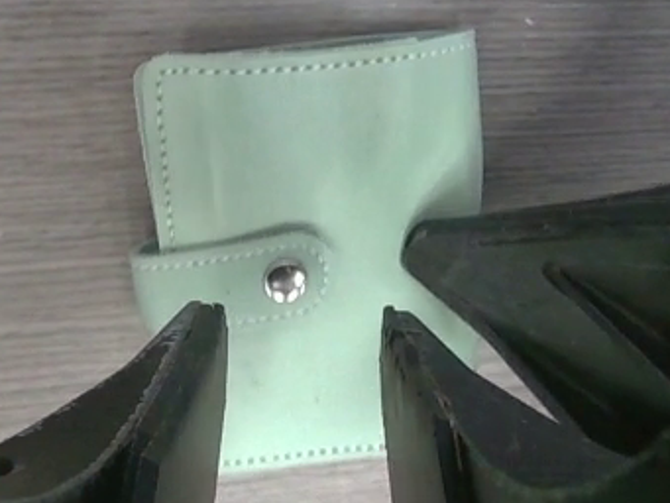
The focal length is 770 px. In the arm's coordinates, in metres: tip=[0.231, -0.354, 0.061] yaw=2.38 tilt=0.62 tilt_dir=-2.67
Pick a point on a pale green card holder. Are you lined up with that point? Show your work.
Pale green card holder: pixel (297, 154)
Spot straight below the gripper: (271, 278)
Offset right in the picture: about 0.006 m
Offset up in the picture: about 0.029 m
Picture right, in the arm's axes = (cos(yaw), sin(yaw)) = (cos(2.38), sin(2.38)) = (-0.724, 0.690)
Picture up, in the arm's axes = (-sin(yaw), cos(yaw)) = (-0.690, -0.724)
Move = offset right * picture right + offset up * picture up = 0.006 * (-0.724, 0.690) + 0.029 * (-0.690, -0.724) = (-0.024, -0.017) m
New position = tip + move = (0.231, -0.354) + (-0.024, -0.017) = (0.207, -0.371) m
Distance to move = sqrt((-0.024)^2 + (-0.017)^2) = 0.029 m
Lined up (within 0.02 m)? 0.029 >= 0.02, so no
